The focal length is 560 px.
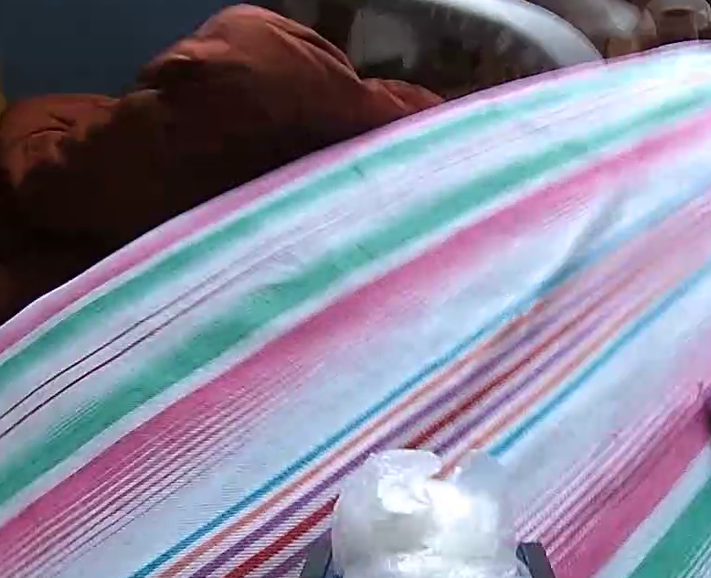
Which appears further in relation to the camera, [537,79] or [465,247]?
[537,79]

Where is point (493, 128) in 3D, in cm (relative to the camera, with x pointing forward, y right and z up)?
(25.0, 6.1, 7.7)

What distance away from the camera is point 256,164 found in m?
0.253

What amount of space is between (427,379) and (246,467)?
54 millimetres

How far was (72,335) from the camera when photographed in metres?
0.177

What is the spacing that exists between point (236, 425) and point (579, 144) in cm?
19.3

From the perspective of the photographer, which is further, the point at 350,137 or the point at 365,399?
the point at 350,137

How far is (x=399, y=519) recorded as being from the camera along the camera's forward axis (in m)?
0.094

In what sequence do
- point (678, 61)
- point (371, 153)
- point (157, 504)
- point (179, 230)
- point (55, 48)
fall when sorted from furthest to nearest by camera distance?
point (55, 48), point (678, 61), point (371, 153), point (179, 230), point (157, 504)

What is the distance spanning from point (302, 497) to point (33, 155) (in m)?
0.368

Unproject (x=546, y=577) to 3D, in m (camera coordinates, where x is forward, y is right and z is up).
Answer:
(0.090, 0.035, -0.053)

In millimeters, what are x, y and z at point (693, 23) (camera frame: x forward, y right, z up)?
(733, 522, 475)

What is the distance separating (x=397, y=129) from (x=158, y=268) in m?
0.124

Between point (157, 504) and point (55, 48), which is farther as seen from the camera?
point (55, 48)

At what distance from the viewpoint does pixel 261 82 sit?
0.247m

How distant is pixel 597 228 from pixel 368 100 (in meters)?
0.128

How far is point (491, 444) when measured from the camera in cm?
13.4

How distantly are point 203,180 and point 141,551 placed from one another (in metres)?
0.183

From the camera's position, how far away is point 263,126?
250 mm

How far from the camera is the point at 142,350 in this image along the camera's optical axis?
6.57 inches

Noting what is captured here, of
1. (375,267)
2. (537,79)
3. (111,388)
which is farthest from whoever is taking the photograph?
(537,79)

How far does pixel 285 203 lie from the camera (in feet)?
0.706

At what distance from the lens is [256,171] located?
254 millimetres
